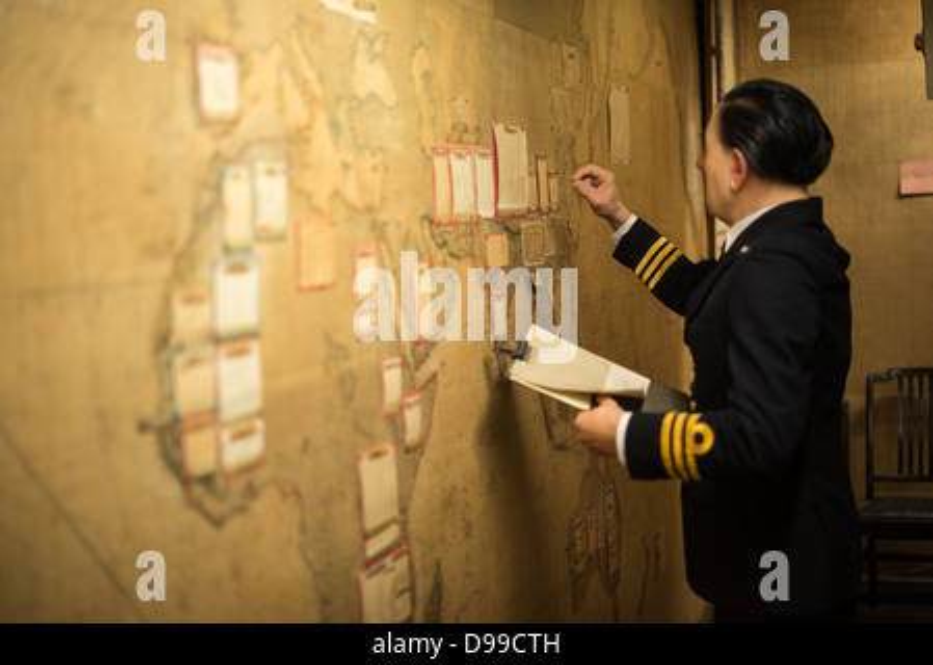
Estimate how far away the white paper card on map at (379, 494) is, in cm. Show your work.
Edge pixels: (376, 445), (381, 528)
True span ≈ 14.0 cm
Span in pixels = √((381 - 376)² + (528 - 445)²) = 83 px
Focal length ≈ 930 px
Depth = focal length · true span / span in pixels = 930 · 14.0 / 83 = 156.9 cm
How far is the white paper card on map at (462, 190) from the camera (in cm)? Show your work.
Edge pixels: (460, 148), (465, 223)
True span ≈ 14.6 cm
Span in pixels = √((465 - 460)² + (223 - 148)²) = 75 px
Depth = focal length · true span / span in pixels = 930 · 14.6 / 75 = 181.0 cm
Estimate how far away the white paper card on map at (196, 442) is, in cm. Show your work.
Edge pixels: (198, 414), (203, 477)
True span ≈ 8.2 cm
Span in pixels = √((203 - 198)² + (477 - 414)²) = 63 px
Depth = focal length · true span / span in pixels = 930 · 8.2 / 63 = 121.0 cm
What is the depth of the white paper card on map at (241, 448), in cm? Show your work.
Edge pixels: (241, 421), (241, 471)
True span ≈ 6.8 cm
Span in pixels = 471 - 421 = 50 px
Depth = focal length · true span / span in pixels = 930 · 6.8 / 50 = 126.5 cm
